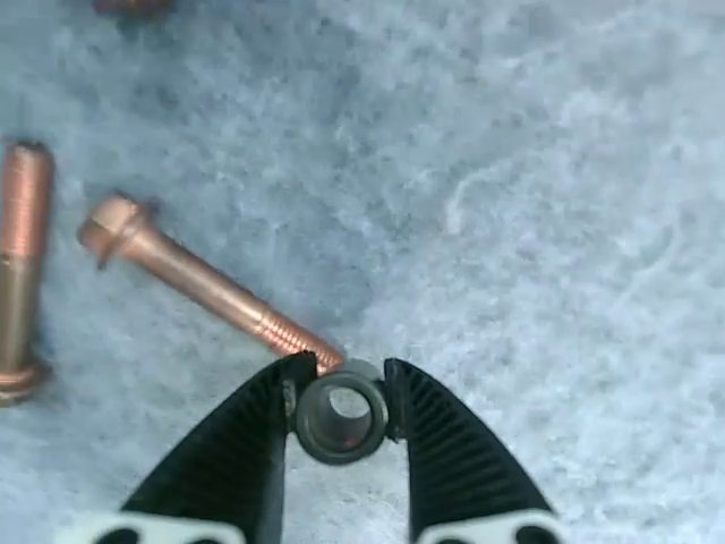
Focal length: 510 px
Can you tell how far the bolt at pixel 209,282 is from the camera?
It's roughly 125mm from the lens.
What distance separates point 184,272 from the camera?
Roughly 123mm.
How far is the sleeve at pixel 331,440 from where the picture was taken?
Estimated at 112mm.
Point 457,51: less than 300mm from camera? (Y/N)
Y
